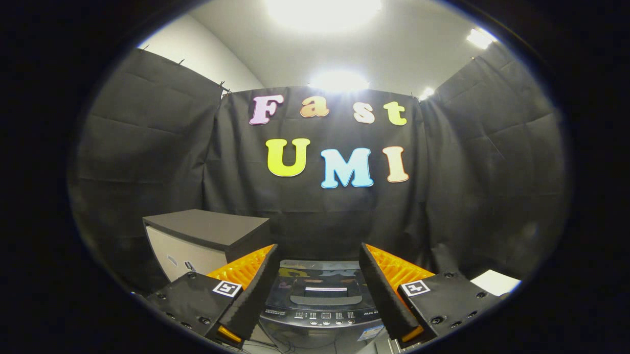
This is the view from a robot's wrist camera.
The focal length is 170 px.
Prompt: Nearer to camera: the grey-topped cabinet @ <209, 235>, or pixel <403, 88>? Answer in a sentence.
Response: It looks like the grey-topped cabinet @ <209, 235> is nearer.

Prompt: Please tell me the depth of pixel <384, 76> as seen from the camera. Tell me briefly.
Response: 212.5 centimetres or so.

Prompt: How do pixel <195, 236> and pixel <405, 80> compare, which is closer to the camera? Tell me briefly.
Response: Closer: pixel <195, 236>

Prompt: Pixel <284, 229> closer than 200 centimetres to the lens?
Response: Yes

